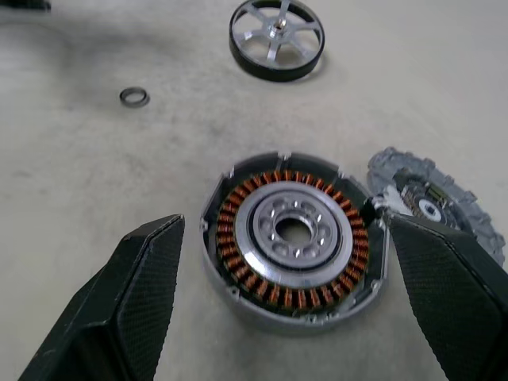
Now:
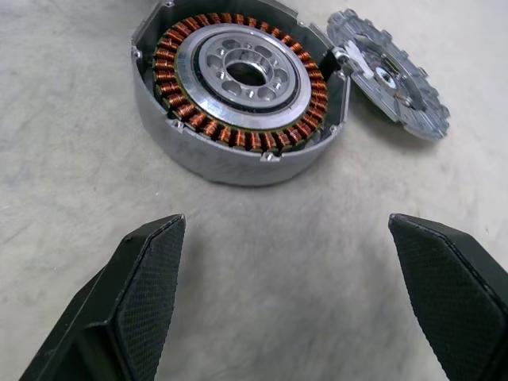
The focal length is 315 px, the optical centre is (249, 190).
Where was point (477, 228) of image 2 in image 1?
out of view
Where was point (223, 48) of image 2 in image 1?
[273, 209]
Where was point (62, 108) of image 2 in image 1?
hidden
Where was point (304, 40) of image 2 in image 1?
[345, 187]
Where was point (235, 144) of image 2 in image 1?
[283, 305]
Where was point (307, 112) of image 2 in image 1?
[350, 264]
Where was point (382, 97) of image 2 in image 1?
hidden
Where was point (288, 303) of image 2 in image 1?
out of view
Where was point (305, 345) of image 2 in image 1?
out of view
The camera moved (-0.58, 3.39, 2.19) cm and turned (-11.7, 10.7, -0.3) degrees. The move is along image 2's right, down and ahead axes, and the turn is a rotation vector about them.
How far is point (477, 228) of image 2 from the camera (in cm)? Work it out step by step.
In image 1: out of view, so can't triangulate
Depth ≈ 15.3 cm
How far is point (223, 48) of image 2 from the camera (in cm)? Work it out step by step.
In image 1: (273, 209)
Lens distortion: small
With the camera's turn undone = (273, 209) rotated by (11.7, -10.7, 0.3) degrees = (214, 144)
Parallax in y = 144 − 48 = 96 px
Pixels from centre = 144 − 190 = -46 px
Depth = (focal length × move down − pixels from centre × move ahead) ÷ parallax = (315 × 3.39 − (-46) × 2.19) ÷ 96 = (1067.85 − (-100.74)) ÷ 96 = 1168.59 ÷ 96 = 12.2 cm
